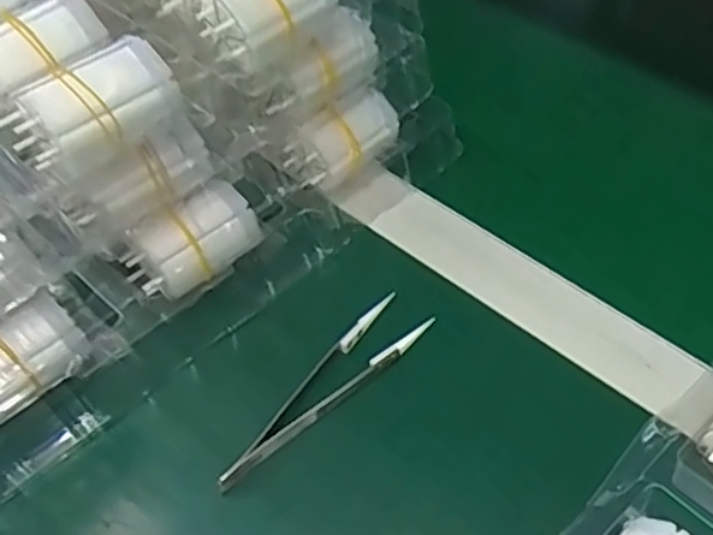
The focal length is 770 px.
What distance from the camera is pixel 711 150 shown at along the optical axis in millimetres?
1207

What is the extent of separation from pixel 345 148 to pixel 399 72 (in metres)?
0.048

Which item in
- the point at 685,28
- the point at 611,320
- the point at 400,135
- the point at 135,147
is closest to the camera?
the point at 135,147

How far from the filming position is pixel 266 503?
1.492 ft

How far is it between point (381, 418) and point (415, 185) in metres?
0.144

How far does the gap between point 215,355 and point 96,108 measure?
12.7 cm

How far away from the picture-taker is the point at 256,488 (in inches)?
17.66

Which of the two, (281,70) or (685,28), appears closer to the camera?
(281,70)

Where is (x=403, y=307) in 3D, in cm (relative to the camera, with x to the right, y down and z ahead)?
(2.8, 2.4, 44.9)

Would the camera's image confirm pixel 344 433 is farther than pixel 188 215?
Yes

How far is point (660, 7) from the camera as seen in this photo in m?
1.211

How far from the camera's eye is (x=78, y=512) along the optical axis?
0.396 metres

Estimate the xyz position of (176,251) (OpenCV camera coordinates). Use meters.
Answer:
(-0.085, -0.006, 0.386)

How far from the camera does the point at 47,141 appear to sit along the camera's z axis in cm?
32.8

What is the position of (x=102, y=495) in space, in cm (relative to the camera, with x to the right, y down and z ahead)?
(-12.8, 11.8, 40.2)

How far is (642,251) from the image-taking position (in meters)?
1.267

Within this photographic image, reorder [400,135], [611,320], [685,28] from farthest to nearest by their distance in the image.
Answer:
[685,28] > [400,135] > [611,320]

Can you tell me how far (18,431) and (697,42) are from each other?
1161 mm

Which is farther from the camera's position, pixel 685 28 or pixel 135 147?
pixel 685 28

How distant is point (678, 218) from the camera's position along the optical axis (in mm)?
1214

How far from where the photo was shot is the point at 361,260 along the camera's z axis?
1.405ft

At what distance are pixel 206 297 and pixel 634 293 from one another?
1.012 meters

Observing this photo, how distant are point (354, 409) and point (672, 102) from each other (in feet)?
3.201
